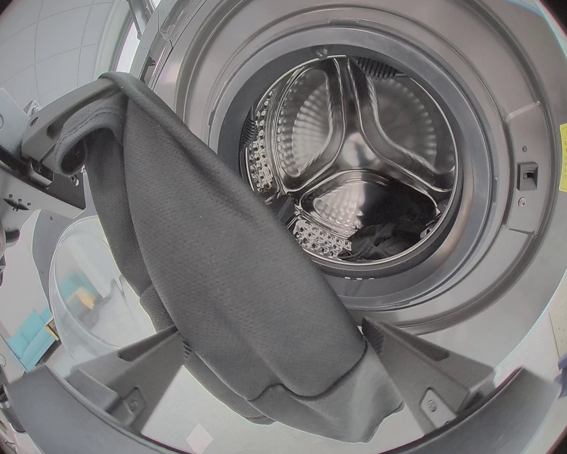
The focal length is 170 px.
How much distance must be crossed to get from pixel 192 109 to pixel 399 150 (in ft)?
1.29

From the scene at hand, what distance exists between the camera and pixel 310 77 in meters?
0.33

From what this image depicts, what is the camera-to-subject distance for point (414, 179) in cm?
33.4

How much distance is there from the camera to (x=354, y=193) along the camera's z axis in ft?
1.44

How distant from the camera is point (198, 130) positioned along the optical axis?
20.1 cm

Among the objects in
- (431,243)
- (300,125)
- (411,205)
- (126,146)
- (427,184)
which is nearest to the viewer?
(126,146)

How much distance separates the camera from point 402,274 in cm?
20.0

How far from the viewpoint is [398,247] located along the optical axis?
296mm

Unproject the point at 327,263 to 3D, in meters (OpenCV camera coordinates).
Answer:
(0.078, 0.065, 0.299)

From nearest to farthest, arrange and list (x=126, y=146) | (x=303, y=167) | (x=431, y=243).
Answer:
1. (x=126, y=146)
2. (x=431, y=243)
3. (x=303, y=167)

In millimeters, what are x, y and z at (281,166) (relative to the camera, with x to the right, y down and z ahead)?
(-7, -185, 515)

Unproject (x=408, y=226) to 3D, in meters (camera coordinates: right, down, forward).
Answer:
(0.263, -0.002, 0.319)

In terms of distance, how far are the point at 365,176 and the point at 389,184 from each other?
61 mm

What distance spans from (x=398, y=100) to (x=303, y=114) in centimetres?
22.7

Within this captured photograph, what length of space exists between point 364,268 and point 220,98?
1.003 ft

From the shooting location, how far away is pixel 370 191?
1.344 feet

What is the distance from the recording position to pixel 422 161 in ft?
1.01

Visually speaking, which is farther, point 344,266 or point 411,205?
point 411,205

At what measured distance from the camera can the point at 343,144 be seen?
36.8cm

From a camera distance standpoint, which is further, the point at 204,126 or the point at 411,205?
the point at 411,205

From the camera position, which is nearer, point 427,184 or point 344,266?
point 344,266

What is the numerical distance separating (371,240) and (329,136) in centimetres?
25.6
